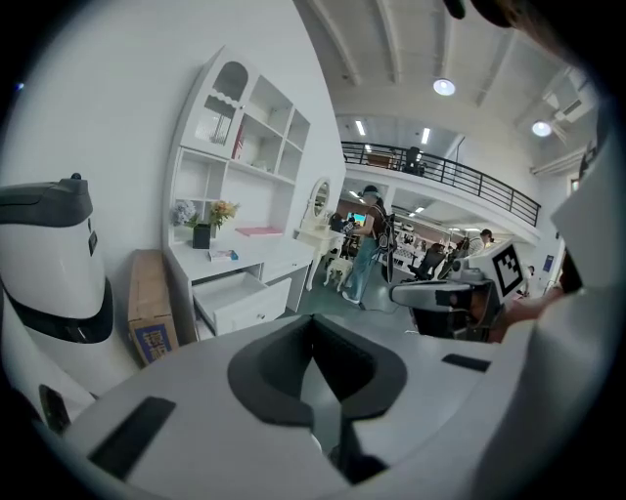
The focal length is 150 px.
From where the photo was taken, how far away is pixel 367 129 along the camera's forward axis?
3953mm

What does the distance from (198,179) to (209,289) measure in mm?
733

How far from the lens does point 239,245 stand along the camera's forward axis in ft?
2.899

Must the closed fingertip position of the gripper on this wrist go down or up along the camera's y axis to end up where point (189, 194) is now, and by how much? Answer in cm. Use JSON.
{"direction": "up", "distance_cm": 40.2}

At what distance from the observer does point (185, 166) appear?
0.690 m

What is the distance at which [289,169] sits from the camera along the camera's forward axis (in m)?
1.316

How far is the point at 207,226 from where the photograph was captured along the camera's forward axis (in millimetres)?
695

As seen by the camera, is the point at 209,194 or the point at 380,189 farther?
the point at 380,189

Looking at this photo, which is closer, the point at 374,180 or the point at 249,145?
the point at 249,145

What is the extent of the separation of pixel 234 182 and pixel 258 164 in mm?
244

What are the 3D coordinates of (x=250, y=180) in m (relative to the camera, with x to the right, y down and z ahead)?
(-0.526, -0.586, 1.168)

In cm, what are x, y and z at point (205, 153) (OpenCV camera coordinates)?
(-56.1, -50.0, 60.7)

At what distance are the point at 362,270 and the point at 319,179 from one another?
4.888ft

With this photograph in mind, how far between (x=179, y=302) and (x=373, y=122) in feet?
19.692

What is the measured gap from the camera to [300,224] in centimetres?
207.3

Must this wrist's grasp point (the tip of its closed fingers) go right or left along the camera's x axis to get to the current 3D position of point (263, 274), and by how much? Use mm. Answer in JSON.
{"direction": "left", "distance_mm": 284}

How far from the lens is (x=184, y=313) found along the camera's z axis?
1.869ft

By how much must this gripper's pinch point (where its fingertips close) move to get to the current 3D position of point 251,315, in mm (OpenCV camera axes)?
(-243, 219, 419)

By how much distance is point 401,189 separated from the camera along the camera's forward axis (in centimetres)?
392.8

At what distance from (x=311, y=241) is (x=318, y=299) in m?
0.756

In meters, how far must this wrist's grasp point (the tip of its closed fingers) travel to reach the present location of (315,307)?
1.686

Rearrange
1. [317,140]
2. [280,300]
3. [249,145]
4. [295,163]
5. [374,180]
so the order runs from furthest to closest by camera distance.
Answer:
[374,180] > [317,140] > [295,163] > [249,145] > [280,300]

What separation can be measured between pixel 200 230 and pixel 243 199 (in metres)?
0.617

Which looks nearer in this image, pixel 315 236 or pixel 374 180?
pixel 315 236

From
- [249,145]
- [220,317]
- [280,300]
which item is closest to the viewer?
[220,317]

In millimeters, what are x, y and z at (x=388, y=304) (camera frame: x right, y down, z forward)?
(1258, 930, 2148)

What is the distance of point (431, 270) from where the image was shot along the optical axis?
8.482 ft
